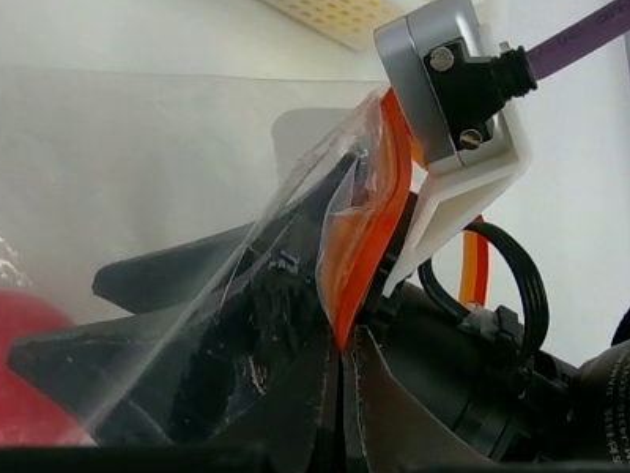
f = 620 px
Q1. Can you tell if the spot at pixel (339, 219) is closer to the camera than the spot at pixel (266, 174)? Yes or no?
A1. Yes

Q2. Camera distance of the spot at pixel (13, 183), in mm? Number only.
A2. 294

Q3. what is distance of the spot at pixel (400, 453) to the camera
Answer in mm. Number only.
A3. 74

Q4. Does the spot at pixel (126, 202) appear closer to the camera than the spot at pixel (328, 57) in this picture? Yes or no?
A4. Yes

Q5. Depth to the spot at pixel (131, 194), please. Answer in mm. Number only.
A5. 329

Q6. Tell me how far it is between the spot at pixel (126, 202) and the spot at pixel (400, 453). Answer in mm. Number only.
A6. 278

